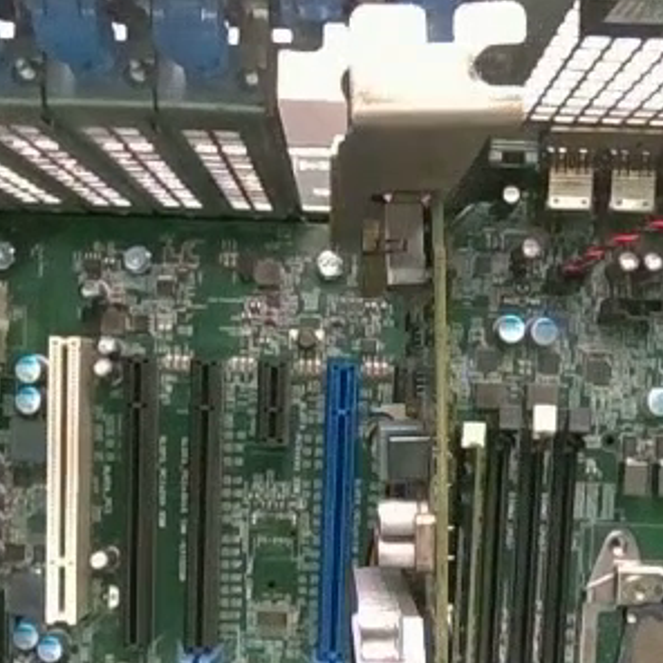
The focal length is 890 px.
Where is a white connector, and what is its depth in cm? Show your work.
Location: (68, 355)
Opposite edges: (67, 623), (70, 339)
Size in the image = √((70 - 67)² + (623 - 339)²) = 284 px
True size ≈ 8.4 cm
Distance = focal length · true size / size in the image = 890 · 8.4 / 284 = 26.3 cm
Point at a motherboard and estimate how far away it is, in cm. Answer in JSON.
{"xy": [202, 399], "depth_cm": 26.7}
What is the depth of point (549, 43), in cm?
17.7
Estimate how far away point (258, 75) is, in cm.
15.9
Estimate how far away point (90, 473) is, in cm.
27.1
